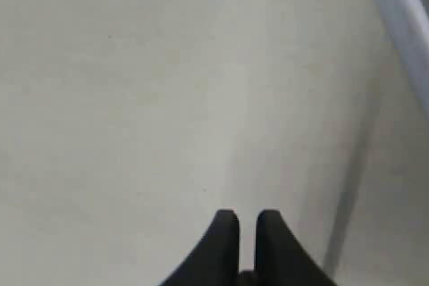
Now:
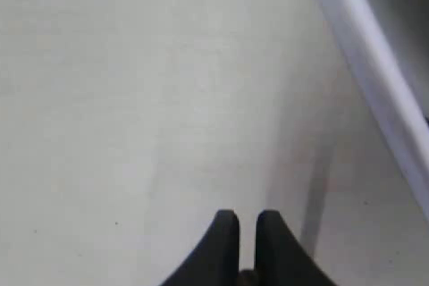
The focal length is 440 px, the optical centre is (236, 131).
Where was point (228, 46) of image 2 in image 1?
[306, 54]
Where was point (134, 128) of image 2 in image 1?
[226, 117]
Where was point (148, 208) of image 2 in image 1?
[234, 182]
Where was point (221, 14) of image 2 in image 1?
[302, 29]
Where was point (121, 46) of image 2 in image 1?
[220, 52]
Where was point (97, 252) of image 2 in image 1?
[192, 216]
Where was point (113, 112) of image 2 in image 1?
[211, 104]
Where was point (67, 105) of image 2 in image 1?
[174, 97]
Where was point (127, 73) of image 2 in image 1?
[223, 74]
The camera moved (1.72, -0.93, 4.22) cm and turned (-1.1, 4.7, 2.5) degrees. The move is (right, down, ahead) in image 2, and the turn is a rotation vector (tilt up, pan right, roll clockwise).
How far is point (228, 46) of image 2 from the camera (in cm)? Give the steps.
Match in image 1: (306, 54)
Lens distortion: small
With the camera's turn undone = (306, 54) rotated by (1.1, -4.7, -2.5) degrees = (266, 44)
Parallax in x = 266 - 228 = 38 px
Pixels from centre = 266 - 236 = 30 px
Depth = (focal length × move right - pixels from centre × move ahead) / parallax = (440 × 1.72 - 30 × 4.22) / 38 = (756.8 - 126.6) / 38 = 630.2 / 38 = 16.6 cm
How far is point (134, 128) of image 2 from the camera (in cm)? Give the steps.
Match in image 1: (226, 117)
Lens distortion: small
With the camera's turn undone = (226, 117) rotated by (1.1, -4.7, -2.5) degrees = (189, 110)
Parallax in x = 189 - 134 = 55 px
Pixels from centre = 189 - 236 = -47 px
Depth = (focal length × move right - pixels from centre × move ahead) / parallax = (440 × 1.72 - (-47) × 4.22) / 55 = (756.8 - (-198.34)) / 55 = 955.14 / 55 = 17.4 cm
